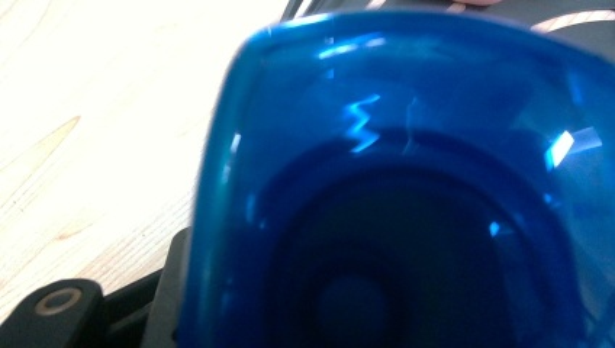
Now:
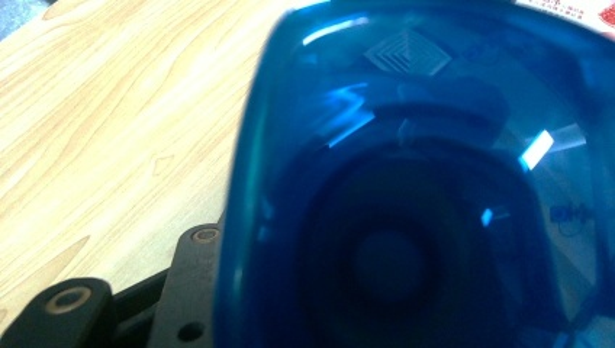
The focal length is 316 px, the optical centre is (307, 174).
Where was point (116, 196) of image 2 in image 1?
[110, 71]
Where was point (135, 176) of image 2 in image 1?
[131, 47]
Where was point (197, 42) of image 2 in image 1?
out of view
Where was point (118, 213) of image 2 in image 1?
[113, 90]
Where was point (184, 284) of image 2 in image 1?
on the gripper
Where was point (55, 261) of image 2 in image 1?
[42, 144]
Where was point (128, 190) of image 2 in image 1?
[123, 64]
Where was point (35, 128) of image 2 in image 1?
out of view
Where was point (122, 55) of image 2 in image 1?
out of view
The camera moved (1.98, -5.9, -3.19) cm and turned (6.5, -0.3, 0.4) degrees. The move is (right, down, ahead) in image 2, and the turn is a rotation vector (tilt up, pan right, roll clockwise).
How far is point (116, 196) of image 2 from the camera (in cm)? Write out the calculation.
In image 1: (110, 71)
Lens distortion: small
Without the rotation = (110, 71) rotated by (-6.5, 0.3, -0.4) degrees = (117, 111)
Parallax in y = 111 - 196 = -85 px
Pixels from centre = 111 - 174 = -63 px
Depth = (focal length * move down - pixels from centre * move ahead) / parallax = (316 * (-5.9) - (-63) * (-3.19)) / (-85) = (-1864.4 - 200.97) / (-85) = -2065.37 / (-85) = 24.3 cm
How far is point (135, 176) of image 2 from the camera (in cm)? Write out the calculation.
In image 1: (131, 47)
Lens distortion: small
Without the rotation = (131, 47) rotated by (-6.5, 0.3, -0.4) degrees = (139, 88)
Parallax in y = 88 - 176 = -88 px
Pixels from centre = 88 - 174 = -86 px
Depth = (focal length * move down - pixels from centre * move ahead) / parallax = (316 * (-5.9) - (-86) * (-3.19)) / (-88) = (-1864.4 - 274.34) / (-88) = -2138.74 / (-88) = 24.3 cm
